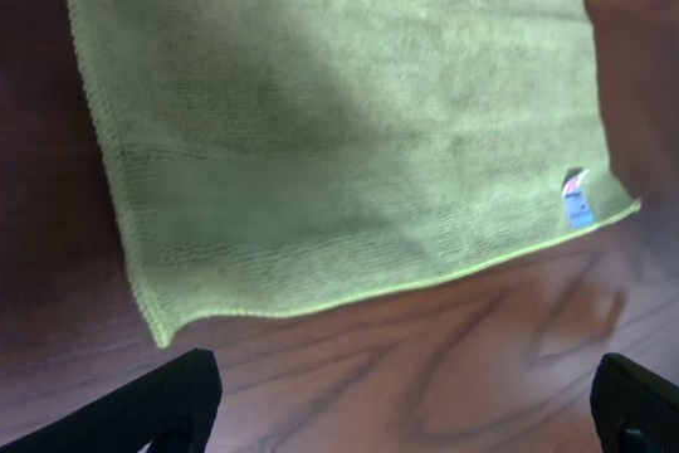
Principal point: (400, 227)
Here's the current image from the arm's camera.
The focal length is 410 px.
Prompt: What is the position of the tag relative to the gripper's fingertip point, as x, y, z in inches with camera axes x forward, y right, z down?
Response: (6.9, 4.7, -1.7)

